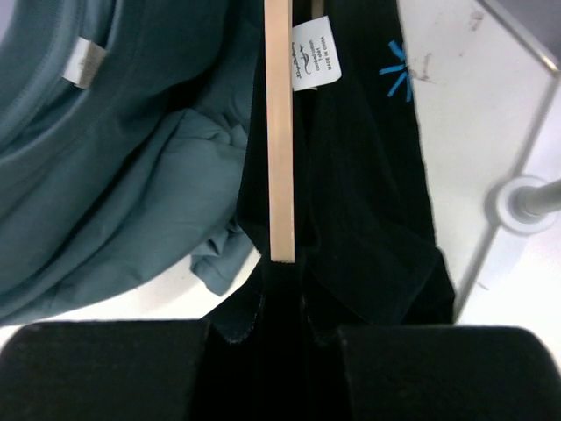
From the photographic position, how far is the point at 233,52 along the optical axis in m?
0.420

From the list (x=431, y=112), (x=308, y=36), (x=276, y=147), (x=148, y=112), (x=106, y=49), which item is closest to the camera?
(x=276, y=147)

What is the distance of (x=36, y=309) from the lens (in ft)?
0.822

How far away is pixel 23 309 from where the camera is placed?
24.5 cm

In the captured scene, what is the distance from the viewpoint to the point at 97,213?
29.4 centimetres

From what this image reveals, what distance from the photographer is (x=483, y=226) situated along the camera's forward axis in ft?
1.173

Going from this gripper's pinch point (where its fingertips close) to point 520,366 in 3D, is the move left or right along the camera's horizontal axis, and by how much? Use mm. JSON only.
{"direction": "right", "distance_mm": 23}

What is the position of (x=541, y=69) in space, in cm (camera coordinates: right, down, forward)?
(26.9, -15.5, 36.1)

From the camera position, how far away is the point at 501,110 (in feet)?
1.199

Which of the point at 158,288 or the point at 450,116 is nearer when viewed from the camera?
the point at 450,116

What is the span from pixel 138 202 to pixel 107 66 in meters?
0.146

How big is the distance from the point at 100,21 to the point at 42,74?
0.043m

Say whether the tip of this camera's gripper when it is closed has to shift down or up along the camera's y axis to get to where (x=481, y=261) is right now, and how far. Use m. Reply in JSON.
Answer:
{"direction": "down", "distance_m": 0.028}

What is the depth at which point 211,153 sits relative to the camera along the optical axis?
360 mm

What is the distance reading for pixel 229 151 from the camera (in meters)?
0.364

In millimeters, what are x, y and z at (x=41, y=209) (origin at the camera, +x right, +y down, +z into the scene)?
(-161, -4, 223)

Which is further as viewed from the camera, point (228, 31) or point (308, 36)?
point (228, 31)

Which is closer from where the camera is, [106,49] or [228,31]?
[106,49]

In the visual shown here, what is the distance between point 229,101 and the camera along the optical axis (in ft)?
1.352

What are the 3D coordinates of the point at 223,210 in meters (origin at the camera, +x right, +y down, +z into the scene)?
(-0.065, -0.005, 0.352)

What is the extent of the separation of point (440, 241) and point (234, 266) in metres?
0.230

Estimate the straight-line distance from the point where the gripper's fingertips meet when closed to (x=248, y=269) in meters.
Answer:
0.267

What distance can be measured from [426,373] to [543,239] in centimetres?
39.8

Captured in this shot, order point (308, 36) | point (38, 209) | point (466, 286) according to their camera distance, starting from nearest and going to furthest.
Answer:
point (308, 36)
point (38, 209)
point (466, 286)

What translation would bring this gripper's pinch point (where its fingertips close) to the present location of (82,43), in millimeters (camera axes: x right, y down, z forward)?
(-110, -112, 37)

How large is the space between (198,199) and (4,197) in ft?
0.558

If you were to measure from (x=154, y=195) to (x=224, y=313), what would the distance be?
278 millimetres
